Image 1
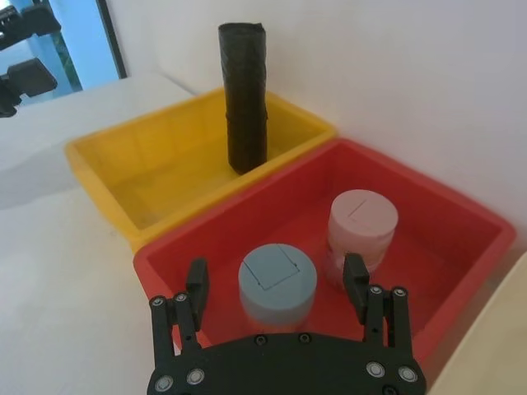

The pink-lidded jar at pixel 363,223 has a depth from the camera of 23.3 centimetres.
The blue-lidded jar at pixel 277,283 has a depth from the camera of 19.8 centimetres.
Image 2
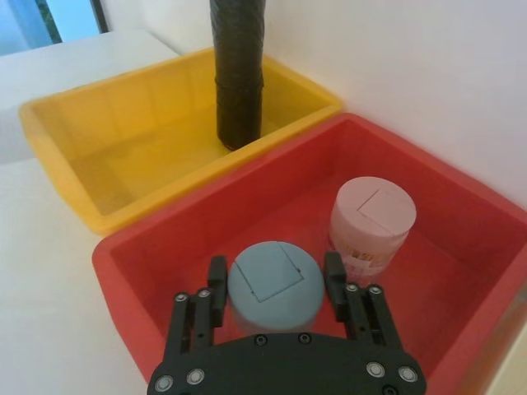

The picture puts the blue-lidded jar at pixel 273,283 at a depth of 16.6 centimetres.
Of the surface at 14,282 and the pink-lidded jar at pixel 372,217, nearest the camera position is the pink-lidded jar at pixel 372,217.
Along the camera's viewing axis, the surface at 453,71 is 21.9 centimetres out.
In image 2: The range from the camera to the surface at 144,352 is 15.1 centimetres.
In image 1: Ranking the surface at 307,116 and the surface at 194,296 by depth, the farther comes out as the surface at 307,116.
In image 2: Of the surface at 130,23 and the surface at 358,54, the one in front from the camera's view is the surface at 358,54.
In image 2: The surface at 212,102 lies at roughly 38.9 centimetres from the camera.
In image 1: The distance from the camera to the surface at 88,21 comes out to 91.0 centimetres.
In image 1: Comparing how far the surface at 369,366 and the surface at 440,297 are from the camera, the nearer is the surface at 369,366.
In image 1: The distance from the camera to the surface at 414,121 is 28.1 centimetres.
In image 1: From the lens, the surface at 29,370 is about 24.5 centimetres away.
